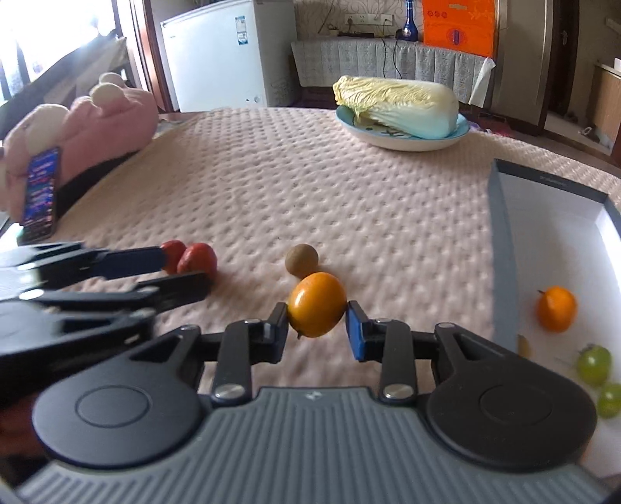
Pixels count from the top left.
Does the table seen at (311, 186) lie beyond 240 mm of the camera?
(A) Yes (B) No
A
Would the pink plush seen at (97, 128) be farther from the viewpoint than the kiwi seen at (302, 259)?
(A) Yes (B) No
A
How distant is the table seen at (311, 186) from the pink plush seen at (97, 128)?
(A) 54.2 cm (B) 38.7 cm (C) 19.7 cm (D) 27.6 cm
B
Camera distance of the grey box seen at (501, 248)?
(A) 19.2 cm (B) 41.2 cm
A
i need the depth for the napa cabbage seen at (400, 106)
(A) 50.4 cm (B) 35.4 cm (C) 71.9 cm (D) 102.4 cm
B
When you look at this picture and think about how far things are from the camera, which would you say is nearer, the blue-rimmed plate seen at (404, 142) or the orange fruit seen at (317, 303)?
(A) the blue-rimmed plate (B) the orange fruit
B
